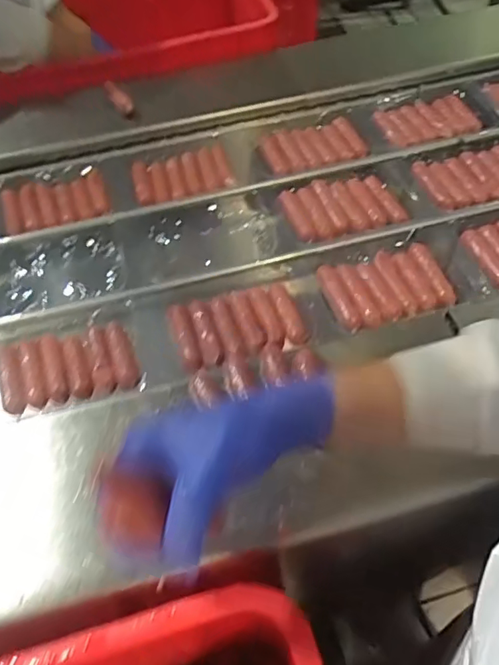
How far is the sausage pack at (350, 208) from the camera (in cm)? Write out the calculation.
Opposite edges: (286, 217), (393, 194)
Physical span ≈ 13.9 cm
Span in pixels = √((393 - 286)² + (217 - 194)²) = 109 px
Focal length ≈ 520 px
Distance = focal length · physical span / span in pixels = 520 · 13.9 / 109 = 66.3 cm
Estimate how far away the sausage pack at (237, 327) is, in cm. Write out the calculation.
Opposite edges: (175, 340), (298, 309)
Physical span ≈ 13.7 cm
Span in pixels = √((298 - 175)² + (340 - 309)²) = 127 px
Distance = focal length · physical span / span in pixels = 520 · 13.7 / 127 = 56.1 cm
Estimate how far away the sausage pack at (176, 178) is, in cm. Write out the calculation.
Opposite edges: (133, 186), (229, 165)
Physical span ≈ 13.6 cm
Span in pixels = √((229 - 133)² + (186 - 165)²) = 98 px
Distance = focal length · physical span / span in pixels = 520 · 13.6 / 98 = 72.2 cm
